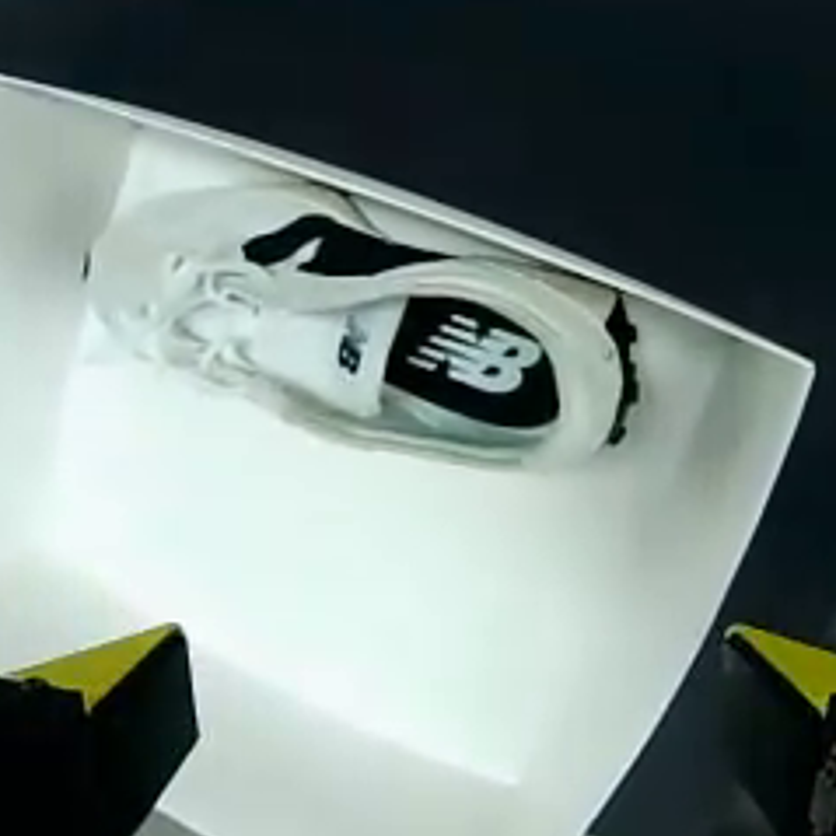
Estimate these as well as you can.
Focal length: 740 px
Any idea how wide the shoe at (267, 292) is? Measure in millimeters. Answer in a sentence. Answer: The shoe at (267, 292) has a width of 87 mm.
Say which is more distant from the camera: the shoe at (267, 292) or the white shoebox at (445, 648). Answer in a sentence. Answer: Between the white shoebox at (445, 648) and the shoe at (267, 292), the one that lies farther from the camera is the white shoebox.
